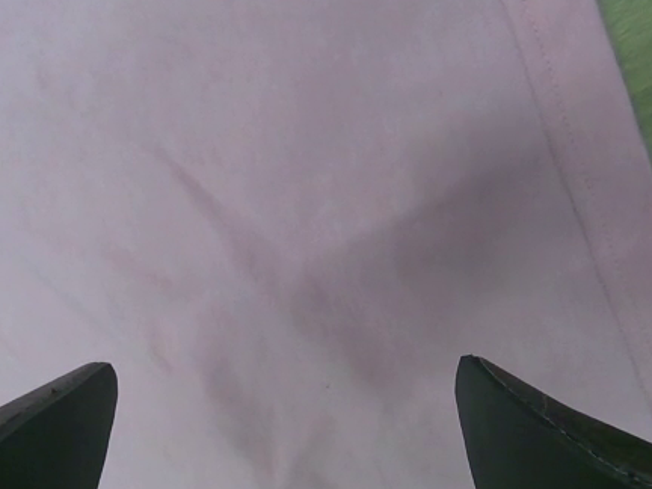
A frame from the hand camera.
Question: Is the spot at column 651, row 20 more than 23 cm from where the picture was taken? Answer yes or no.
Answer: No

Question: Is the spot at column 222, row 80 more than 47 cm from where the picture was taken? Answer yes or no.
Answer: No

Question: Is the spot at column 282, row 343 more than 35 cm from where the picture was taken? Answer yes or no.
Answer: No

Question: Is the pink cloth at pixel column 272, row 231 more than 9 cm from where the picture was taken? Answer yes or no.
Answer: Yes

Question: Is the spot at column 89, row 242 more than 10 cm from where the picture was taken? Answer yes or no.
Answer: Yes

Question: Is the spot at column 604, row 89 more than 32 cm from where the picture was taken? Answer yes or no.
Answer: No

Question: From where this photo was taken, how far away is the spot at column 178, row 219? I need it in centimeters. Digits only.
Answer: 22.7

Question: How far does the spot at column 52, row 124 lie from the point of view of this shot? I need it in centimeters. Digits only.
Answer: 23.2

